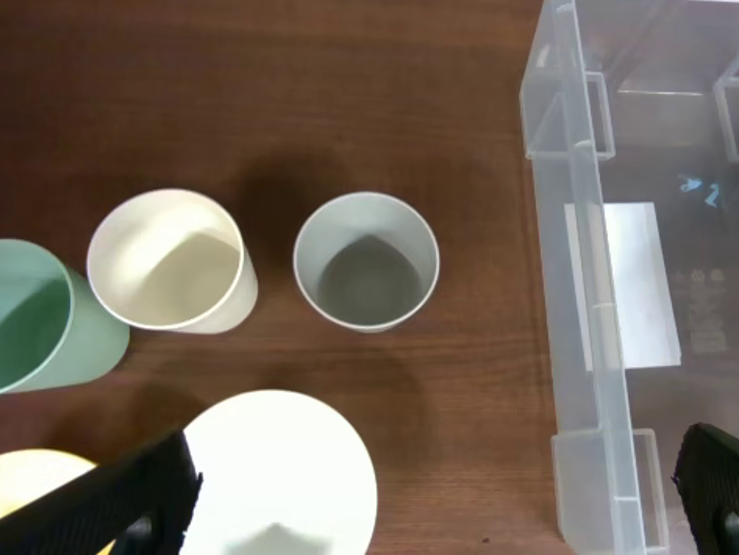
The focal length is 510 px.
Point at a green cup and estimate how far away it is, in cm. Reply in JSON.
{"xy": [32, 336], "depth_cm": 31.0}
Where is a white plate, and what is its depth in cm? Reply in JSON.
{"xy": [278, 452], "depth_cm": 30.9}
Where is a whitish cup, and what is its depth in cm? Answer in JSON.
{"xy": [366, 244], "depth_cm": 34.5}
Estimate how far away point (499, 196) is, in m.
0.385
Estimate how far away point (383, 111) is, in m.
0.395
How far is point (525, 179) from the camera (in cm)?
39.2
